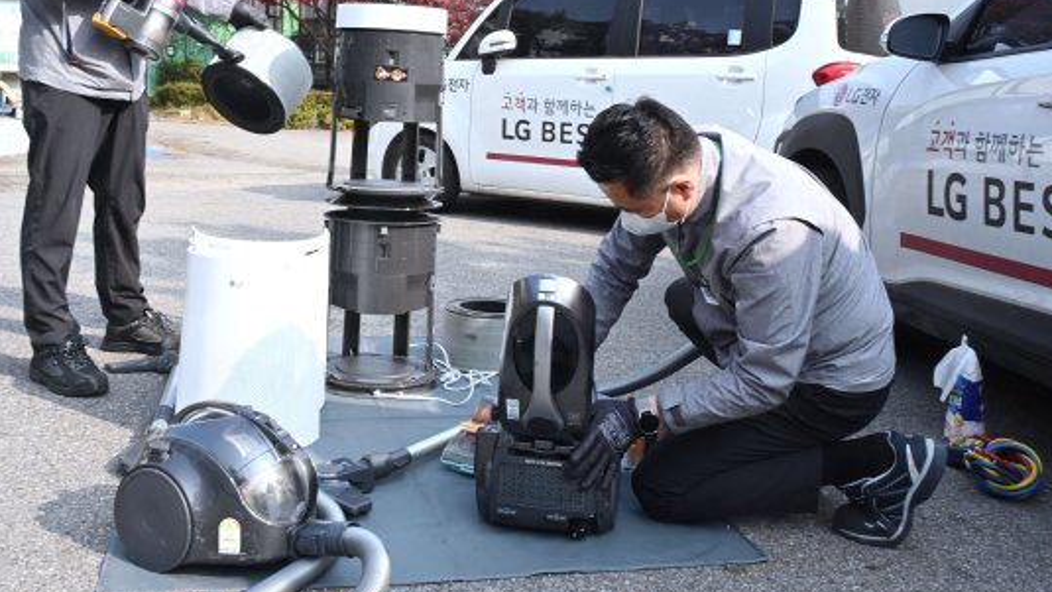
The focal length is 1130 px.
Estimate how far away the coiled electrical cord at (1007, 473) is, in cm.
339.2
